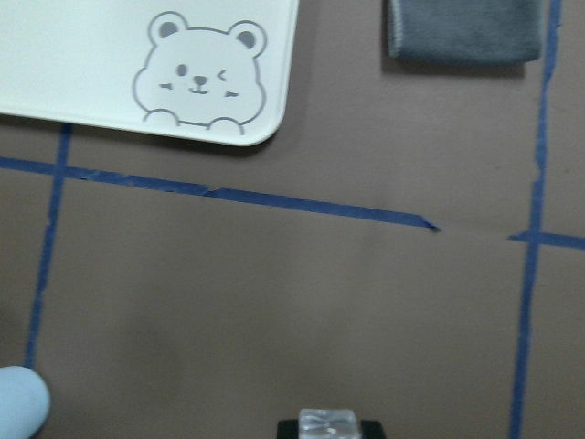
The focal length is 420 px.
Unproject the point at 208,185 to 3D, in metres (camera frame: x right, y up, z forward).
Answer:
(-0.071, 0.028, 0.354)

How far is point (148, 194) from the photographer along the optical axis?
1.165 ft

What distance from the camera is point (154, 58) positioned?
362mm

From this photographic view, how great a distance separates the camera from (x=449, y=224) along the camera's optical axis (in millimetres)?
345

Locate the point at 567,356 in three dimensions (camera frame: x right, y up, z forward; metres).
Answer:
(0.218, -0.110, 0.335)

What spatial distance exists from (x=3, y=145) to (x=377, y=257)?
0.33m

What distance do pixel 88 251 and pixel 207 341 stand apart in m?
0.12

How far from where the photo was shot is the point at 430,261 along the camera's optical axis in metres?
0.34

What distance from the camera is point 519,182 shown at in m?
0.34

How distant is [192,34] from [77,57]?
4.01 inches

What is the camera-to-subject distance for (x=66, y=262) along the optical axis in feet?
1.16

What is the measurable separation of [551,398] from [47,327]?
0.41m

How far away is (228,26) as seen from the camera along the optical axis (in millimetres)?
361

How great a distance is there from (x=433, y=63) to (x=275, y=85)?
0.13 m

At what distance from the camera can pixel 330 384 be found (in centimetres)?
34.0

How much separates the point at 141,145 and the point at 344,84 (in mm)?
179

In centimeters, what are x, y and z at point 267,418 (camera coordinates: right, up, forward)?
(-2.1, -16.1, 34.0)

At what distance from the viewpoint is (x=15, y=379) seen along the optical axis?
1.073ft
